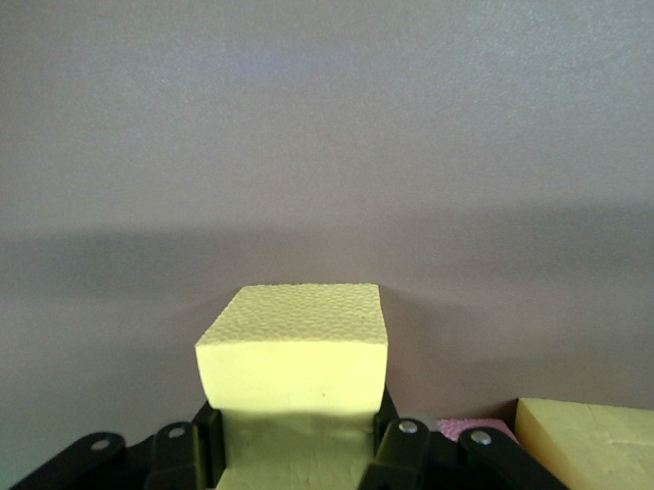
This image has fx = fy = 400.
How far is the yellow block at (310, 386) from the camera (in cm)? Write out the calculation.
Real size ≈ 5.6 cm
Endpoints: (203, 386), (383, 386)
Apparent size = 383 − 203 = 180 px
Depth = focal length × real size ÷ apparent size = 400 × 5.6 ÷ 180 = 12.4 cm
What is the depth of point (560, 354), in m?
0.18
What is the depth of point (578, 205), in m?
0.16
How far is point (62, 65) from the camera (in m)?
0.16
